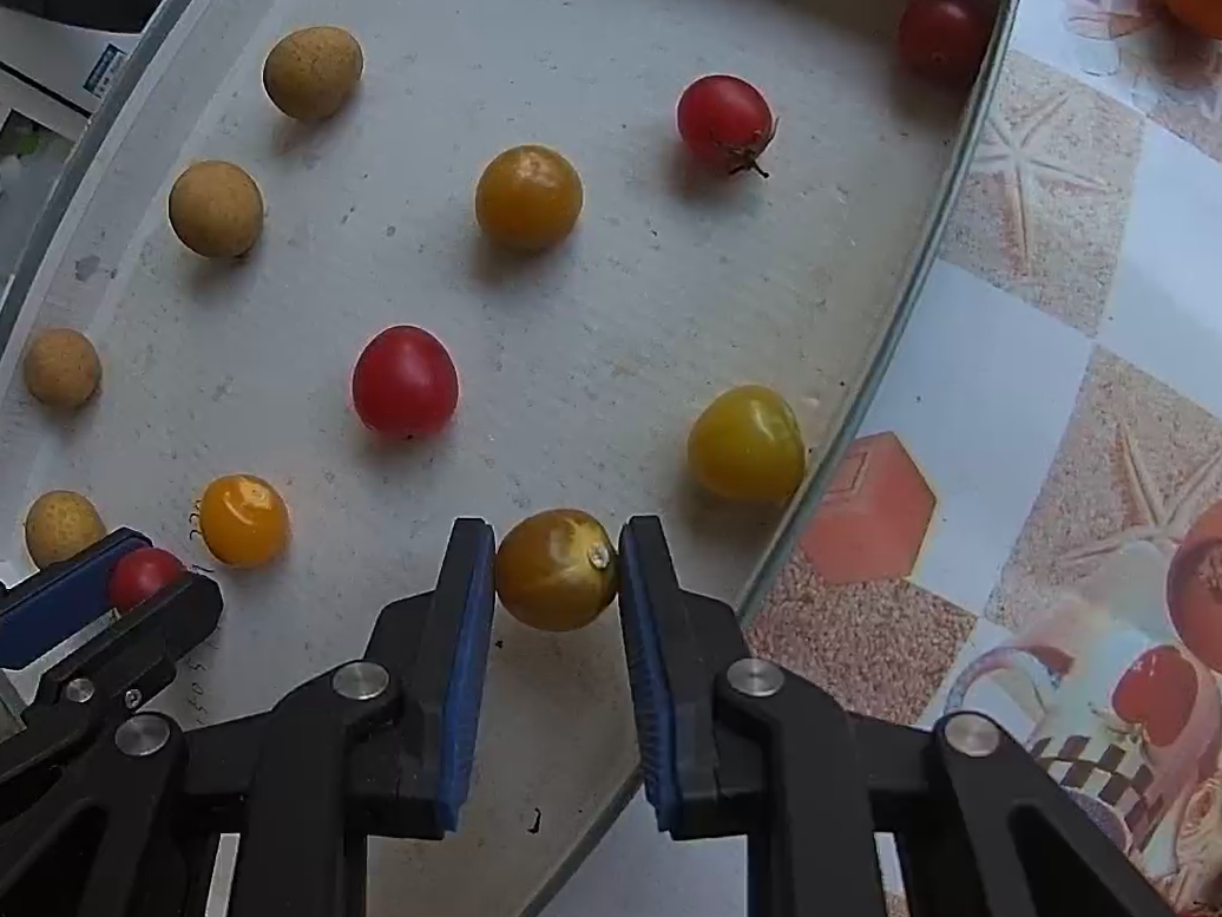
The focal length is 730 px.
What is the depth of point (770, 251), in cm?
14.6
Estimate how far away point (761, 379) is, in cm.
14.3
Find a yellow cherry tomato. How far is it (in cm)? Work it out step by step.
Location: (556, 570)
Edge pixels: (556, 509), (556, 633)
Apparent span = 633 - 509 = 124 px
Real span ≈ 2.1 cm
Distance = focal length * real span / apparent span = 730 * 2.1 / 124 = 12.4 cm
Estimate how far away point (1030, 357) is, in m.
0.129
